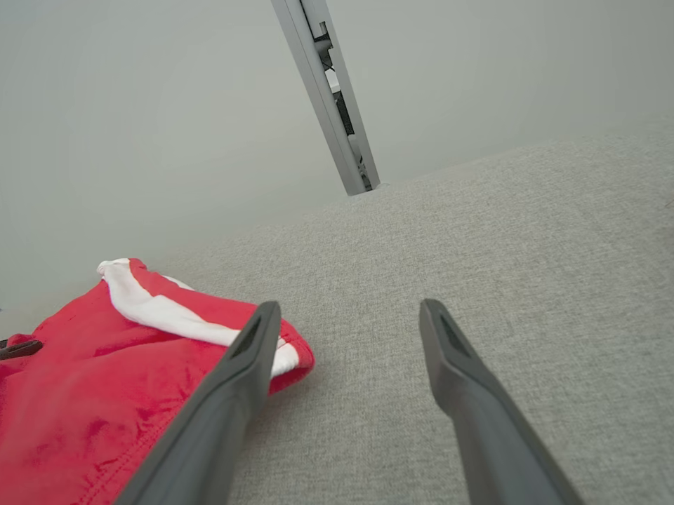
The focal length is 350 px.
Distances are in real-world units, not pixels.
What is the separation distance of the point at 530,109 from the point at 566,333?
0.522 meters

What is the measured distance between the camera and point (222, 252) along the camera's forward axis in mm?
342

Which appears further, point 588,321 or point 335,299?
point 335,299

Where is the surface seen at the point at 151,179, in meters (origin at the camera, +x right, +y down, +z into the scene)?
(-0.347, -0.135, 0.662)

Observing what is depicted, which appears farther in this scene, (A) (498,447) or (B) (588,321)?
(B) (588,321)

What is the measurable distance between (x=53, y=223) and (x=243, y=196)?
0.420 metres

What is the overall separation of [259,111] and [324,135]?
11.2cm

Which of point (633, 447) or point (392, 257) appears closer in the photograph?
point (633, 447)

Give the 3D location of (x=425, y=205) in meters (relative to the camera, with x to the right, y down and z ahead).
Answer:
(0.070, -0.037, 0.279)

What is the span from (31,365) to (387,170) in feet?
1.807

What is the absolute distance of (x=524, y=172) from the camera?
271mm

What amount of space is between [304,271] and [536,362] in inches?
6.32

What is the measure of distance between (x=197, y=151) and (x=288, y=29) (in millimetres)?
251

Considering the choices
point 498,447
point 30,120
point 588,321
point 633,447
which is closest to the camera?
point 498,447

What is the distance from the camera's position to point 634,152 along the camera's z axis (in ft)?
0.796

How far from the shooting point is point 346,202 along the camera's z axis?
350 mm

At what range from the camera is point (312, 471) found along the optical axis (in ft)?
0.434

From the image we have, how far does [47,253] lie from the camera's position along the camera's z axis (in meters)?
0.773

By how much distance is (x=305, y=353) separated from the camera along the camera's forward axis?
0.512 ft

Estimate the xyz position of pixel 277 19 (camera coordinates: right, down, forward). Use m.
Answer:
(-0.085, -0.333, 0.518)

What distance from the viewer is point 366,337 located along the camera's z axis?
179mm

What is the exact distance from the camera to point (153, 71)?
1.848ft

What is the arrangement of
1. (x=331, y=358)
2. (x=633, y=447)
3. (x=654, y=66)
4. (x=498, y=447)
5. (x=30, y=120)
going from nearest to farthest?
1. (x=498, y=447)
2. (x=633, y=447)
3. (x=331, y=358)
4. (x=654, y=66)
5. (x=30, y=120)
